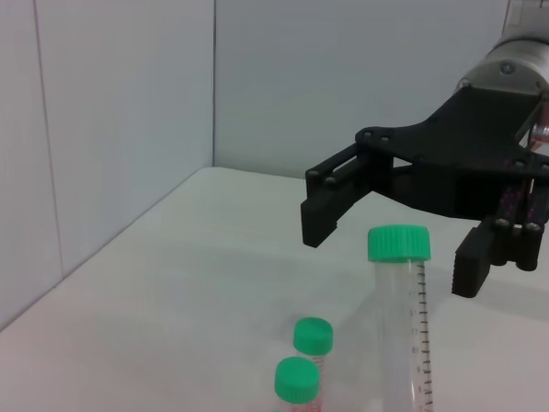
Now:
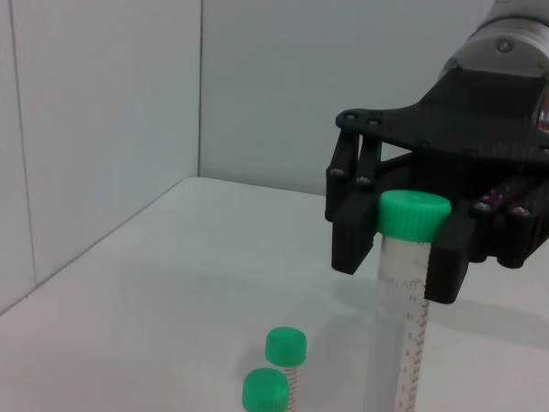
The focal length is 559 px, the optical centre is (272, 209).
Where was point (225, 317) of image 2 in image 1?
[246, 305]
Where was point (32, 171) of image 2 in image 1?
[58, 167]
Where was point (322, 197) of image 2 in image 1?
hidden
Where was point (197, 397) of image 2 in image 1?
[223, 383]
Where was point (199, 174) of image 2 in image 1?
[213, 162]
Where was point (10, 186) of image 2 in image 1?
[38, 182]
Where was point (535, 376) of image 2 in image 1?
[547, 359]
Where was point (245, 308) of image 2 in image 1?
[264, 296]
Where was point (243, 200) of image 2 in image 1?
[257, 188]
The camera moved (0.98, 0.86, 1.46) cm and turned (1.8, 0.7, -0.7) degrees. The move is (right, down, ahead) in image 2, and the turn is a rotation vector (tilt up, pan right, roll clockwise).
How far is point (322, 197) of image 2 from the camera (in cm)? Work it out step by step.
Same point in image 1: hidden, so can't triangulate
Estimated depth ≈ 80.4 cm
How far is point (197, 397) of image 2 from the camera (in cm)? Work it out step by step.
Same point in image 1: (223, 383)
Lens distortion: small
With the camera's turn undone = (223, 383) rotated by (-1.8, -0.7, 0.7) degrees = (213, 402)
Shift in x = 213 − 197 = 16 px
Pixels from centre = 213 − 272 = -59 px
Depth = (focal length × move right − pixels from centre × move ahead) / shift = (559 × 0.98 − (-59) × 1.46) / 16 = (547.82 − (-86.14)) / 16 = 633.96 / 16 = 39.6 cm
